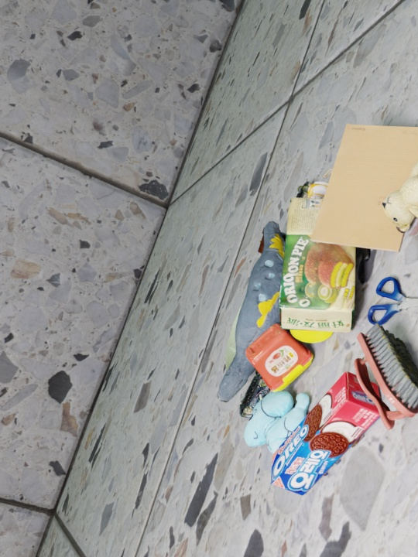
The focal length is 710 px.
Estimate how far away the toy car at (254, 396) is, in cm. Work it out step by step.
Endpoints: (264, 380), (240, 415)
Actual size ~ 7.7 cm
Apparent size = sqrt((264 - 240)**2 + (415 - 380)**2) = 42 px
Distance = focal length * actual size / apparent size = 710 * 7.7 / 42 = 130.2 cm
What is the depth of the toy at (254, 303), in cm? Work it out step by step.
Endpoints: (278, 224), (226, 402)
Actual size ~ 32.9 cm
Apparent size = sqrt((278 - 226)**2 + (402 - 224)**2) = 185 px
Distance = focal length * actual size / apparent size = 710 * 32.9 / 185 = 126.3 cm
